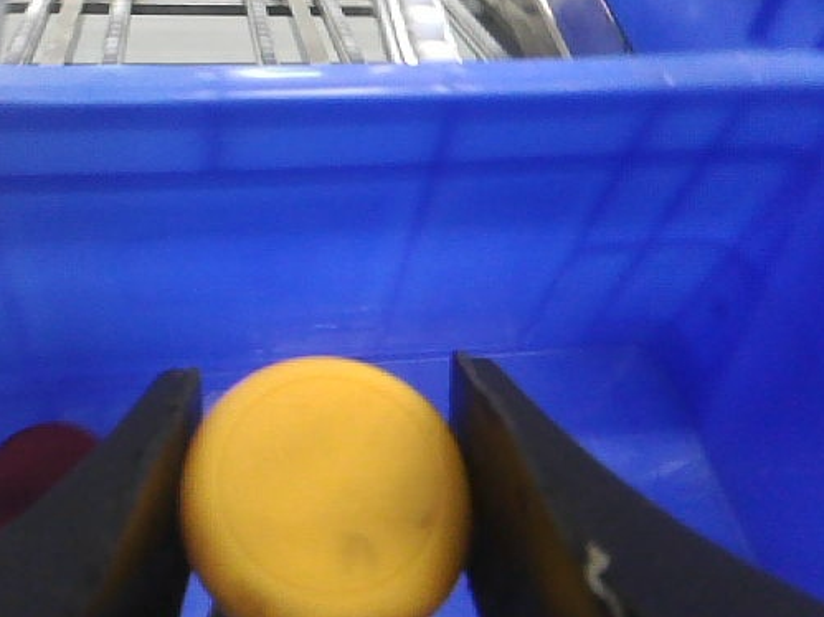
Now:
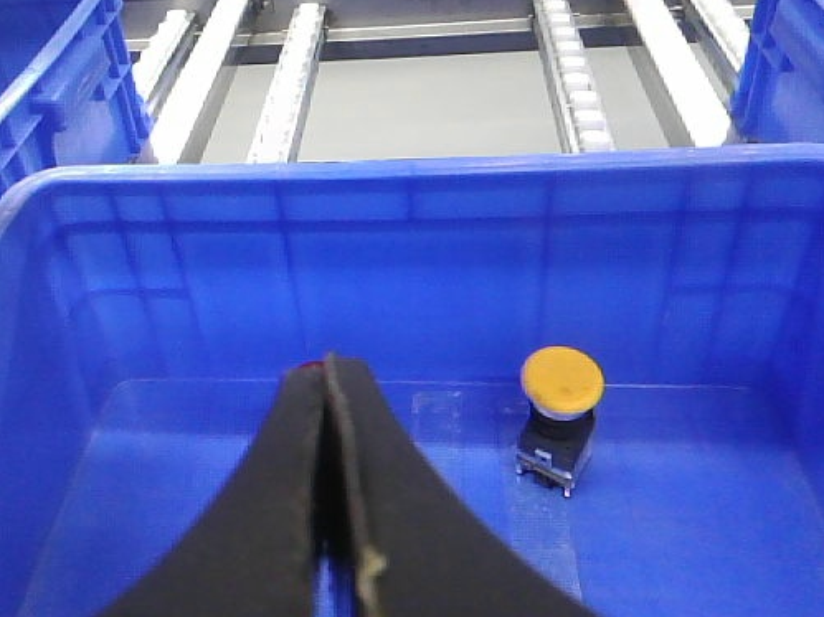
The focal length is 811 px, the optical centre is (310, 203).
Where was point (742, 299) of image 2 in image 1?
[663, 257]
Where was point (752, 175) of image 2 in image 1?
[740, 102]
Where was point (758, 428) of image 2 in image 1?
[650, 406]
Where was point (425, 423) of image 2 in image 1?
hidden
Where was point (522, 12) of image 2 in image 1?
out of view
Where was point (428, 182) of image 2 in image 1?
[248, 111]
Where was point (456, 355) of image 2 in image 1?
[271, 341]
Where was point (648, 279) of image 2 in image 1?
[555, 240]
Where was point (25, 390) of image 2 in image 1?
out of view
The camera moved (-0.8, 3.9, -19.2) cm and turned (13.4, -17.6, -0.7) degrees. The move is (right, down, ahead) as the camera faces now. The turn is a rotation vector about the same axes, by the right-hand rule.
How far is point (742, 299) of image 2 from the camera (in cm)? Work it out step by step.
Match in image 1: (663, 257)
Lens distortion: small
Without the rotation = (663, 257) rotated by (-13.4, 17.6, 0.7) degrees = (1048, 499)
Shift in x = 1048 - 742 = 306 px
Pixels from centre = 1048 - 310 = 738 px
Depth = (focal length * move right - pixels from centre * move ahead) / shift = (811 * (-0.8) - 738 * (-19.2)) / 306 = (-648.8 - (-14169.6)) / 306 = 13520.8 / 306 = 44.2 cm
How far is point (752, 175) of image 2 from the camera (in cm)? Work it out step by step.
Match in image 1: (740, 102)
Lens distortion: small
Without the rotation = (740, 102) rotated by (-13.4, 17.6, 0.7) degrees = (1136, 301)
Shift in x = 1136 - 752 = 384 px
Pixels from centre = 1136 - 310 = 826 px
Depth = (focal length * move right - pixels from centre * move ahead) / shift = (811 * (-0.8) - 826 * (-19.2)) / 384 = (-648.8 - (-15859.2)) / 384 = 15210.4 / 384 = 39.6 cm
